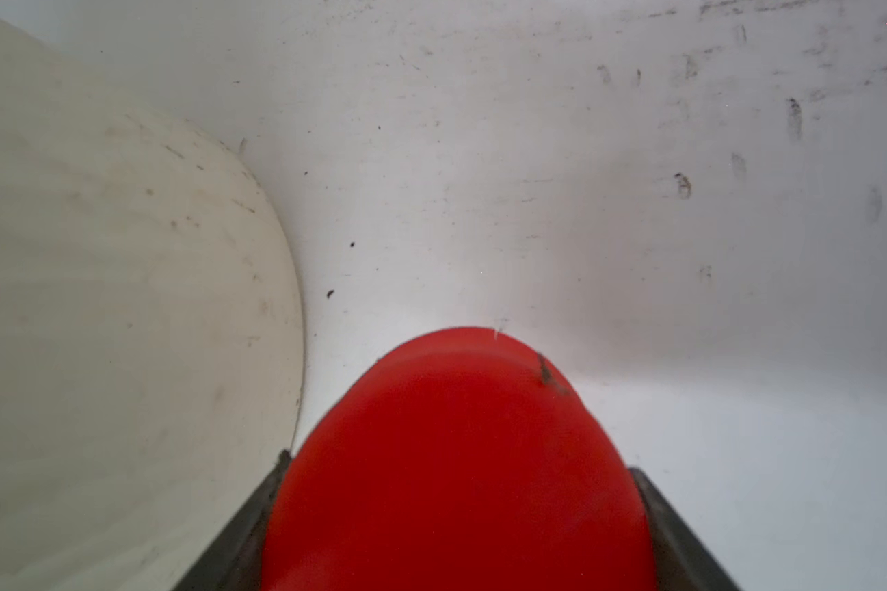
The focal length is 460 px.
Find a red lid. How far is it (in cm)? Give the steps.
Position in the image: (457, 522)
Edge pixels: (281, 486), (634, 486)
Span in the image = 634 - 281 = 353 px
Actual span ≈ 5.9 cm
Depth = focal length * actual span / span in the image = 460 * 5.9 / 353 = 7.7 cm
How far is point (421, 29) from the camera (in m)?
0.194
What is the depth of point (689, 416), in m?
0.146
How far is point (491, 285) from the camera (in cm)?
17.0
